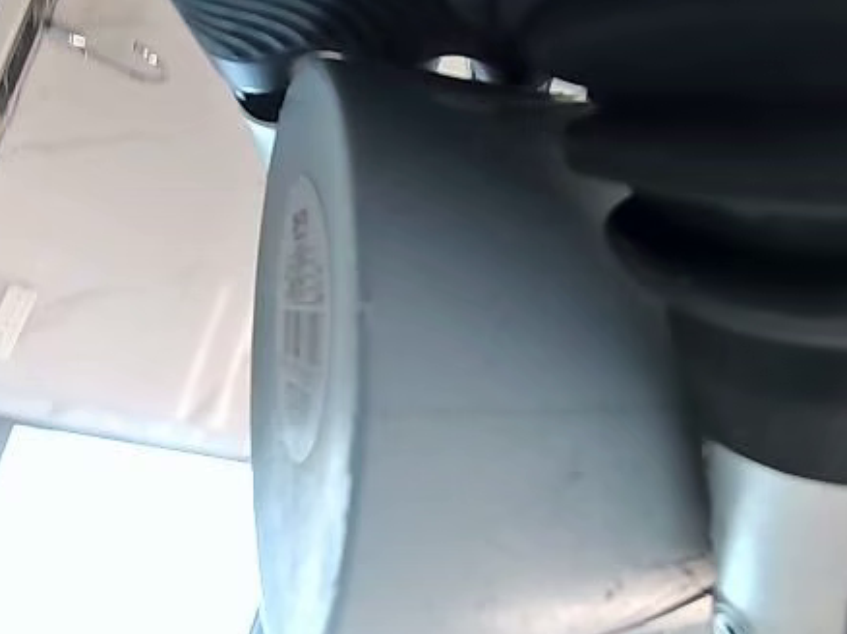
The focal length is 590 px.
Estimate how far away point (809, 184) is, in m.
0.048
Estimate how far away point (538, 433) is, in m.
0.067
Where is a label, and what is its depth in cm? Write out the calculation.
Position in the image: (302, 246)
Endpoints: (305, 176), (305, 459)
Apparent size = 459 - 176 = 283 px
True size ≈ 3.8 cm
Distance = focal length × true size / apparent size = 590 × 3.8 / 283 = 7.9 cm
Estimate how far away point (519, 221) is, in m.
0.073
